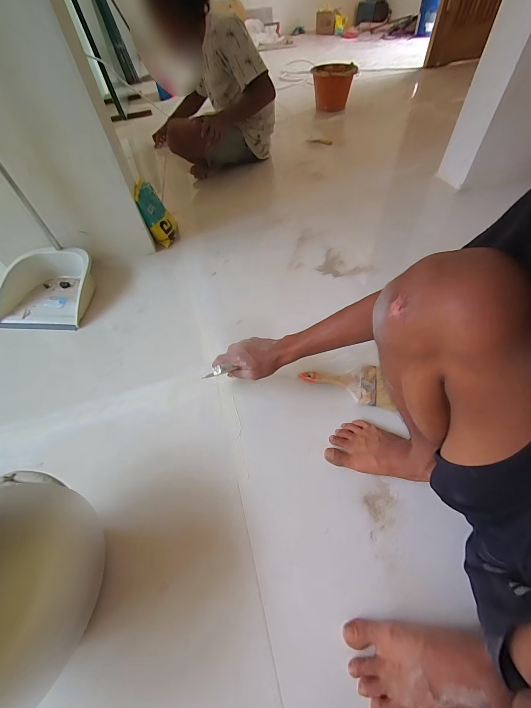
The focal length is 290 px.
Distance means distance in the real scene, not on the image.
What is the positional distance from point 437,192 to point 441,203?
0.055 metres

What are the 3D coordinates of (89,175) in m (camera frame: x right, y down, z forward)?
(-0.493, -0.503, 0.795)

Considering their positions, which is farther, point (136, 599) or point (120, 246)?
point (120, 246)

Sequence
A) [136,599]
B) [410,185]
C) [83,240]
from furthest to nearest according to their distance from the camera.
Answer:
[410,185]
[83,240]
[136,599]

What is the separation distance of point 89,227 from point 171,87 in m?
1.994

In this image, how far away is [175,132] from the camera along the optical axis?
1175mm

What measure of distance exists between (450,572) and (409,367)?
0.382m

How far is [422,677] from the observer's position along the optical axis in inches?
14.95

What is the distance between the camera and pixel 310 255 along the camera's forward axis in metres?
0.943

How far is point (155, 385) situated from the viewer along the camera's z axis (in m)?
0.668

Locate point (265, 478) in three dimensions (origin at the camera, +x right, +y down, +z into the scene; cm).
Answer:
(0.1, 23.4, 56.8)

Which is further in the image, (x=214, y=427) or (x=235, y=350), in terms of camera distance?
(x=214, y=427)

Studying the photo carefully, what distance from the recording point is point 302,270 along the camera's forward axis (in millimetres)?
894

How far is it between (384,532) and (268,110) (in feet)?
5.147

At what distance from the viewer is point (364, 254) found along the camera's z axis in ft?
4.794

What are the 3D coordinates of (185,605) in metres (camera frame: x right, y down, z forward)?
(-0.120, 0.379, 0.463)

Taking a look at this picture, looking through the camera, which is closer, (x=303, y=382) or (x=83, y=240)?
(x=303, y=382)

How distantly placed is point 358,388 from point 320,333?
0.203 metres

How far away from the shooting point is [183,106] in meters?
1.535

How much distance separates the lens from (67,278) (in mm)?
948

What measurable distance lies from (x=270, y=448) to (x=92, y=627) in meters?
0.368

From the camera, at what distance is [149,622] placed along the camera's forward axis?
0.454 meters

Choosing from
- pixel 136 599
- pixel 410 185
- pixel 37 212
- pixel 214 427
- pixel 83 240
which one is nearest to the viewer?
pixel 136 599
